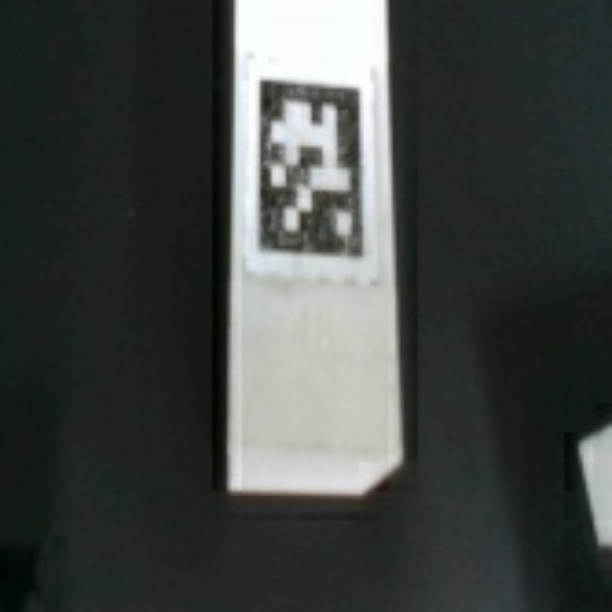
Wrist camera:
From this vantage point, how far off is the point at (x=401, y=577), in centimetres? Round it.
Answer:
Somewhere near 13cm.
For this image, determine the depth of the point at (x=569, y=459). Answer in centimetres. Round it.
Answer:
Looks like 14cm.
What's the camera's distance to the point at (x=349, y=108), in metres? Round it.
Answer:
0.11m or so.
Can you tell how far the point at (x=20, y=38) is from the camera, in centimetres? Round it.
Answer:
I'd estimate 14cm.
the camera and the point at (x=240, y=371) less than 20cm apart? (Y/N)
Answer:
Y.
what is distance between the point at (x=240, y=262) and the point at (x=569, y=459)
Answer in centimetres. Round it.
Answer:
I'd say 8cm.
